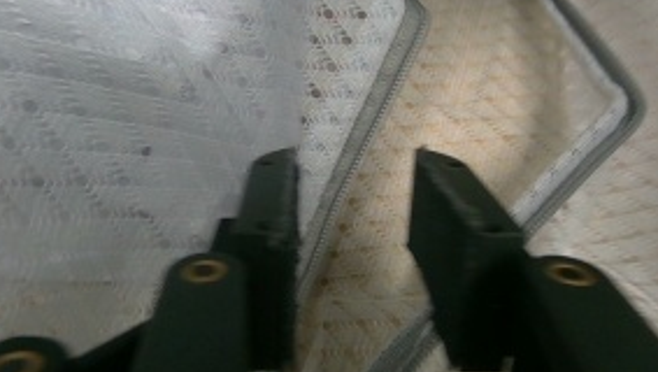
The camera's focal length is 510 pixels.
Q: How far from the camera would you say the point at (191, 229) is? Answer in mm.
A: 107 millimeters
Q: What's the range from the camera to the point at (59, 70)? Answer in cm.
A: 10.0 centimeters
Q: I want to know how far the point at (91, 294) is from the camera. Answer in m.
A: 0.100 meters
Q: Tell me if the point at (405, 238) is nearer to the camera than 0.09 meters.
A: No
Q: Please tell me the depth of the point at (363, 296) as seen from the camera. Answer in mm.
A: 121 millimeters
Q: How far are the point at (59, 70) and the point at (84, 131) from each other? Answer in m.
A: 0.013 meters
